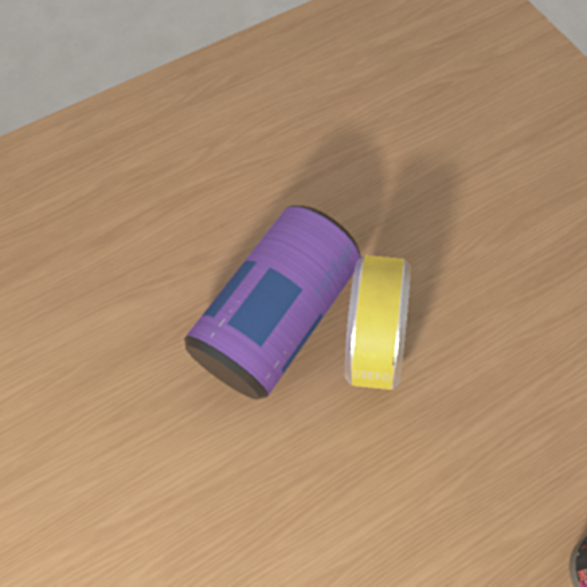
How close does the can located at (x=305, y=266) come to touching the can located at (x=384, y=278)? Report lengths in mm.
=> 4
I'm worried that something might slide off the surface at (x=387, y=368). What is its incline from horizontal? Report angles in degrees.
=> 64
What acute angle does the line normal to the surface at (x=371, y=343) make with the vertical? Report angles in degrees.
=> 41
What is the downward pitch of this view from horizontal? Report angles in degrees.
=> 64
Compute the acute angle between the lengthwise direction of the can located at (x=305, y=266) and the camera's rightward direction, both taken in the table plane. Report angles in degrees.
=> 56
